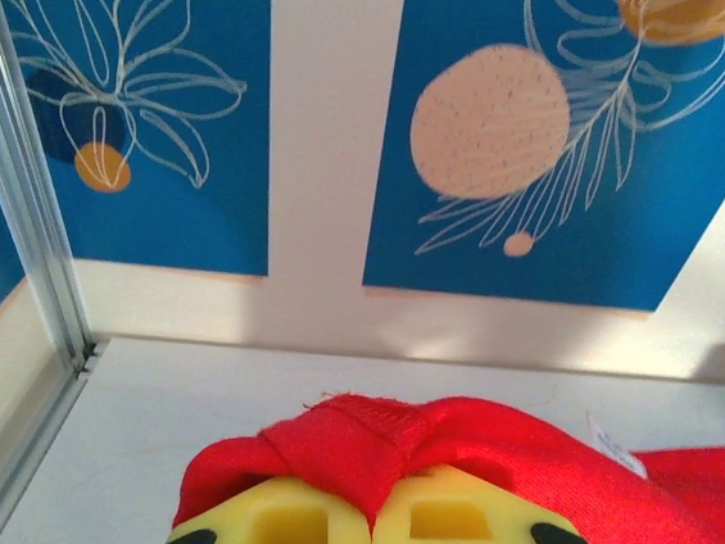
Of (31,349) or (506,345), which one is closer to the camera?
(31,349)

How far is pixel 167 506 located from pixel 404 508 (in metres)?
0.553

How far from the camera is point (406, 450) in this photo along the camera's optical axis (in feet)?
0.253

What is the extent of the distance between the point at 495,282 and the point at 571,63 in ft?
0.914

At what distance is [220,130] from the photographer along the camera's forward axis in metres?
0.547

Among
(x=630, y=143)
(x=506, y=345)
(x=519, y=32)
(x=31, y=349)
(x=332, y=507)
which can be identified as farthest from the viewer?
(x=506, y=345)

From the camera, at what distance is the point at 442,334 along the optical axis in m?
0.722

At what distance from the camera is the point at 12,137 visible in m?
0.527

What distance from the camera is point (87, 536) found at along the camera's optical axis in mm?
496

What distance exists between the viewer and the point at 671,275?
0.663 metres

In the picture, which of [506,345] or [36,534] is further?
[506,345]

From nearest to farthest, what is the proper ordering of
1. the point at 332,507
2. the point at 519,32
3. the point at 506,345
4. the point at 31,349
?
the point at 332,507 < the point at 519,32 < the point at 31,349 < the point at 506,345

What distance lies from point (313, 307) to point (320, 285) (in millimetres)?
38

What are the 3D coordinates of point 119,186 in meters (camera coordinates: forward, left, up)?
(0.587, 0.281, 0.099)

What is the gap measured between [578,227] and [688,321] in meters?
0.254

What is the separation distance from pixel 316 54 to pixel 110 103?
0.223 metres

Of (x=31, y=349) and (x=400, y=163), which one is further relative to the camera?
(x=31, y=349)

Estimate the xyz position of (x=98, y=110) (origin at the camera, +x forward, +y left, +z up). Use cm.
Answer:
(53.5, 27.9, 17.0)

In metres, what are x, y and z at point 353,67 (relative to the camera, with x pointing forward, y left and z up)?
(0.509, 0.009, 0.205)

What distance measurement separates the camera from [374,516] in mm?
66

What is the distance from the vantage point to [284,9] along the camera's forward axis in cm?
47.8

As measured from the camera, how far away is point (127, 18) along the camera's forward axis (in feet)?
1.586

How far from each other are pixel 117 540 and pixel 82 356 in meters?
0.297
